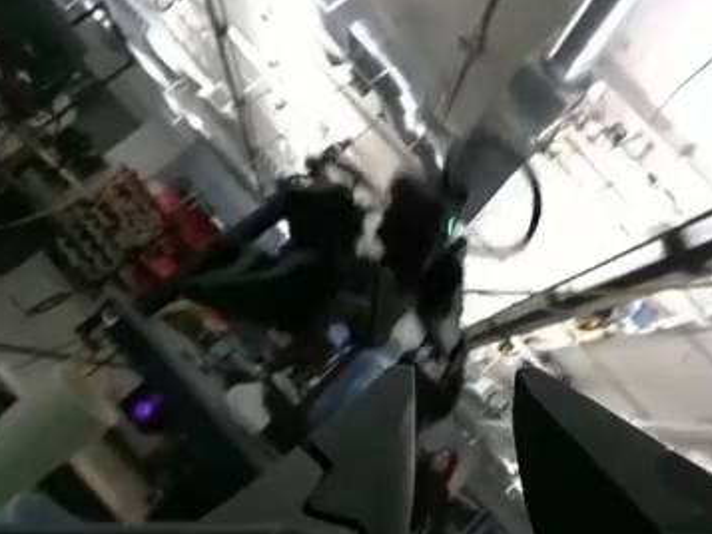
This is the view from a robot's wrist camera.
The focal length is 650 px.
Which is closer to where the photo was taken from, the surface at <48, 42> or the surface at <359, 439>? the surface at <359, 439>
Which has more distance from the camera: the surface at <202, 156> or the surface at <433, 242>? Farther: the surface at <202, 156>
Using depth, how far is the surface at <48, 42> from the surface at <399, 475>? Just about 15 feet.
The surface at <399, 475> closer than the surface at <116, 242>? Yes
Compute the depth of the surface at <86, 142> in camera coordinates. Approximately 14 feet.
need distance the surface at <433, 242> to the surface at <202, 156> 14 feet or so.
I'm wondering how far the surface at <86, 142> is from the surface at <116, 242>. ~2 feet
